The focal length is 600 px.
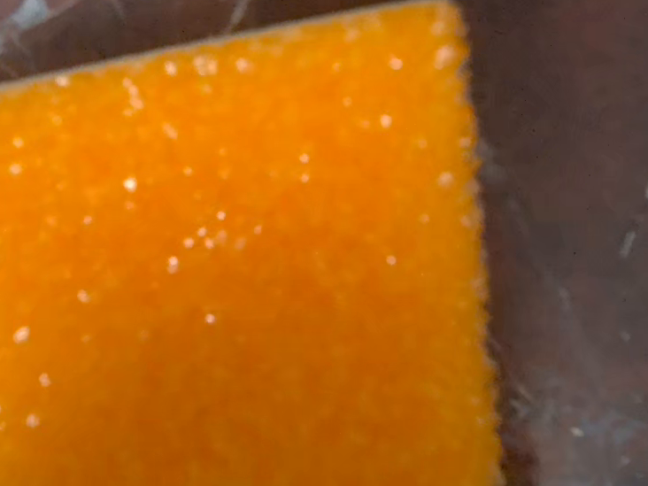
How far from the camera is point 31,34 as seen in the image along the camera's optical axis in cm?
7.3

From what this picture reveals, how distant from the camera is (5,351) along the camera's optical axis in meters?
0.067

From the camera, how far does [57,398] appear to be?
69 mm

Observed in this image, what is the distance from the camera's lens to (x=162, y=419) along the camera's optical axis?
0.071 meters

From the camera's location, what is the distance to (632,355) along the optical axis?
0.094m

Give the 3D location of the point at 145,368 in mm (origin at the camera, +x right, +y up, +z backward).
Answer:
(-21, -13, -68)

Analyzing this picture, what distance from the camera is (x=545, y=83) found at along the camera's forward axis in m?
0.079

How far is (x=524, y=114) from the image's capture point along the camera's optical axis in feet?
0.264

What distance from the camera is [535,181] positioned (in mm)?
84

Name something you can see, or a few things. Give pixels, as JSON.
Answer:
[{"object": "orange-faced rectangular sponge", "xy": [206, 342]}]
